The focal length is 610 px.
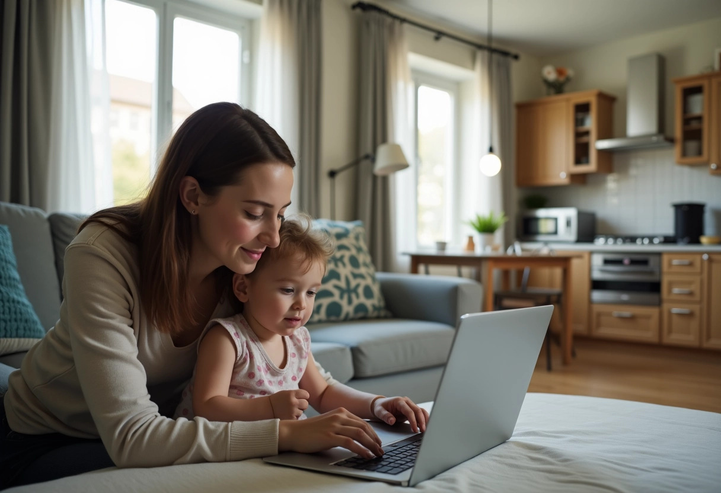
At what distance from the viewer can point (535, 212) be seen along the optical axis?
5812 millimetres

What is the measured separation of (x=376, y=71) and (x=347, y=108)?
350mm

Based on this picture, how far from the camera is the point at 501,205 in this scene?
5.72m

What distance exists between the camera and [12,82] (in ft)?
9.16

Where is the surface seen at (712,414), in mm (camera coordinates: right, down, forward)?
(595, 284, 1032)

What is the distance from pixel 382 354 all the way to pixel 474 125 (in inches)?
141

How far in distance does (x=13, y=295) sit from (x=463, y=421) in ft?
5.04

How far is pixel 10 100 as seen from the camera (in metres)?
2.77

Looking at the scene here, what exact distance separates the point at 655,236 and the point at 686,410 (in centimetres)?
470

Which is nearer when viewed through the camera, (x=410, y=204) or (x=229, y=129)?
(x=229, y=129)

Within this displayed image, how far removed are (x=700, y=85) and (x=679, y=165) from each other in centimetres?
69

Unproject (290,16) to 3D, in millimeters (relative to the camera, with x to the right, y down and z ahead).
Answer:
(-450, -1489, 3947)

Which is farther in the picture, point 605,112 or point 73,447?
point 605,112

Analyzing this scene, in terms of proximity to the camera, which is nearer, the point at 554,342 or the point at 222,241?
the point at 222,241

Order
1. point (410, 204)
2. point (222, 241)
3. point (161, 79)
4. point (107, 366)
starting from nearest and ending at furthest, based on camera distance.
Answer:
point (107, 366), point (222, 241), point (161, 79), point (410, 204)

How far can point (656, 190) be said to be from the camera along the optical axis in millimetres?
5445

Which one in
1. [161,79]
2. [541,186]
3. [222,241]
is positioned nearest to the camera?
[222,241]

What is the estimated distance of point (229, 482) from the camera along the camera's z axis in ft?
2.37

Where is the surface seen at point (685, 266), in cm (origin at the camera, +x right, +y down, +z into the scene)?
(249, 16, 469)

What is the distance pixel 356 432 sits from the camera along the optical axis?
0.85 meters

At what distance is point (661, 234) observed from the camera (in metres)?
5.43

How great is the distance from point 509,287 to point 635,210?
1.51 meters

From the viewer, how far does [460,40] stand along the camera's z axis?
5320 millimetres
